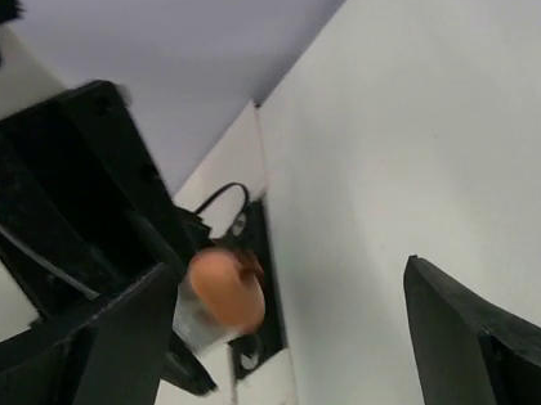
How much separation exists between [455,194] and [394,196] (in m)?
0.06

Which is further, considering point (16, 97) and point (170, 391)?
point (170, 391)

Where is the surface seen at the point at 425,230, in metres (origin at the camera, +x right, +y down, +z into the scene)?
(0.114, 0.021, 0.368)

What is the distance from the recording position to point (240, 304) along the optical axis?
16.6 cm

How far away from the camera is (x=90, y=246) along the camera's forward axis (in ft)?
0.62

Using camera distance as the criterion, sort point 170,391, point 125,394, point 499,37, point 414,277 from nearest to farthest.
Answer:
point 125,394 → point 414,277 → point 499,37 → point 170,391

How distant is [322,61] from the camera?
0.59m

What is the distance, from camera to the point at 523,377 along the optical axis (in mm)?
68

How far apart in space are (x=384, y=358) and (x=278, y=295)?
16.0 cm

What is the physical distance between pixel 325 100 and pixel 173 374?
16.55 inches

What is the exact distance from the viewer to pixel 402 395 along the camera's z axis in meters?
0.34

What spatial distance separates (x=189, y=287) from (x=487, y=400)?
0.10 metres

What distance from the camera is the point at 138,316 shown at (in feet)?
0.40

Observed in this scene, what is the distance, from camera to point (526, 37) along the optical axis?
1.142 feet

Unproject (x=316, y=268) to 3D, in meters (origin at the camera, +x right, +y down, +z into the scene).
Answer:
(0.042, 0.060, 0.464)

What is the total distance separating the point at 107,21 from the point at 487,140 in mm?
484

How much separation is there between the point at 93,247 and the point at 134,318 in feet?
0.26

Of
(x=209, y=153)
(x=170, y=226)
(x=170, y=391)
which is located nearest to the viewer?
(x=170, y=226)

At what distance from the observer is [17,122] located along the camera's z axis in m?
0.20

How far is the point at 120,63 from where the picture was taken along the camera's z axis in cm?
67.3

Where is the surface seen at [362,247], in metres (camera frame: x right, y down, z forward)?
(0.077, 0.037, 0.420)

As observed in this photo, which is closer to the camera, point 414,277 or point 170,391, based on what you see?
point 414,277

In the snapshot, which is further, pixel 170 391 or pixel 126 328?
pixel 170 391
